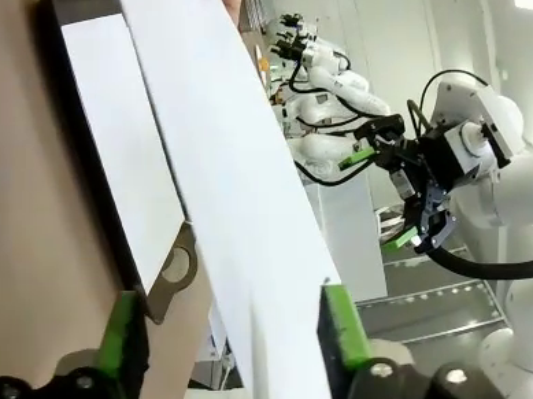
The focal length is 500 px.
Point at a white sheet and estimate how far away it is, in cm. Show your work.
Location: (110, 85)
Opposite edges: (91, 20), (162, 260)
Apparent span = sqrt((162 - 91)^2 + (260 - 20)^2) = 250 px
Real span: about 30.9 cm
Depth = focal length * real span / apparent span = 500 * 30.9 / 250 = 61.8 cm
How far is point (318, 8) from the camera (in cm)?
463.0
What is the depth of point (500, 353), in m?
0.717
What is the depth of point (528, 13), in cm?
289.8
